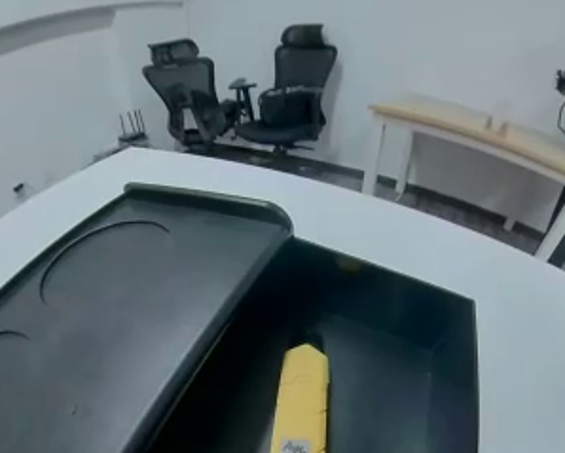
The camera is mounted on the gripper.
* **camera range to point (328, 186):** 0.43 m
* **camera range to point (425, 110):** 1.25 m
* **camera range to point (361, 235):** 0.32 m
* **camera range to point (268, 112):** 2.07 m
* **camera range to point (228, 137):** 2.95 m
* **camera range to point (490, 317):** 0.21 m
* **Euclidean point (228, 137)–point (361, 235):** 2.84 m
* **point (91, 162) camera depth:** 2.31 m
